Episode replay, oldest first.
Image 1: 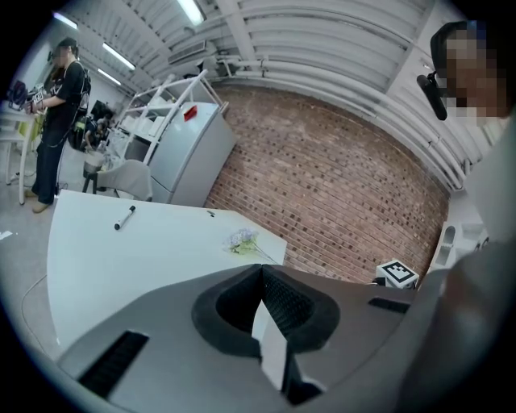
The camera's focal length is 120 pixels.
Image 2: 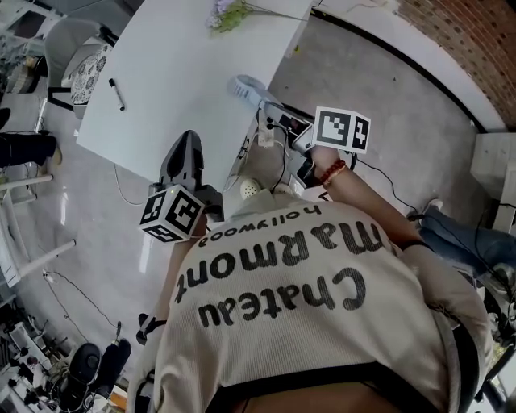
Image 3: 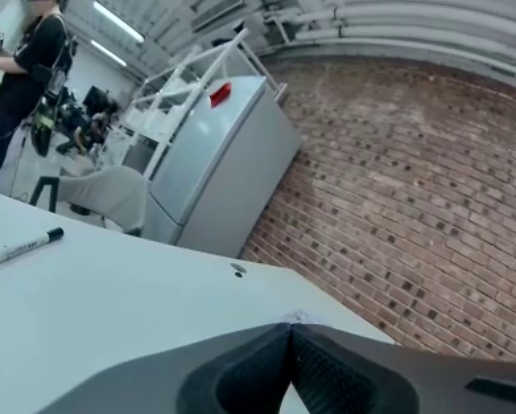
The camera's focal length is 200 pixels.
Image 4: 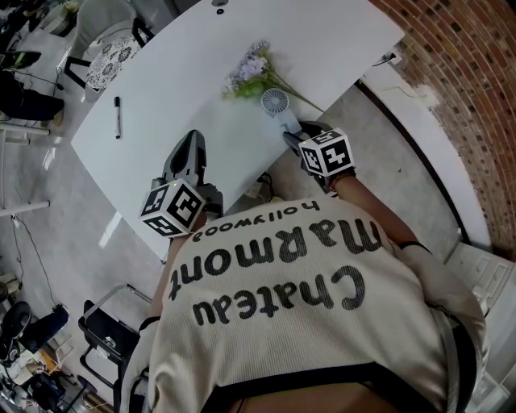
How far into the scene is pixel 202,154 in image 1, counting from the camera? approximately 104.0 cm
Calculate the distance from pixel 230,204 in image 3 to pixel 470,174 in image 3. approximately 138.0 cm
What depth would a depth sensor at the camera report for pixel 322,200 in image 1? approximately 121.0 cm
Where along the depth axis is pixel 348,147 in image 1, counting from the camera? approximately 117.1 cm
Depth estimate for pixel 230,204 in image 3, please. approximately 116.0 cm
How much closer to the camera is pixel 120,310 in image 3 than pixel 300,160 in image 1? 104.9 cm
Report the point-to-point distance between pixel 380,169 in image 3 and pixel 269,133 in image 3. approximately 69.6 cm
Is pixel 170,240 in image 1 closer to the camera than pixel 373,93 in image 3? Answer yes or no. yes
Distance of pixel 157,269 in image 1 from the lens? approximately 20.5 cm
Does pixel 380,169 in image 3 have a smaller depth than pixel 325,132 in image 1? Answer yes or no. yes
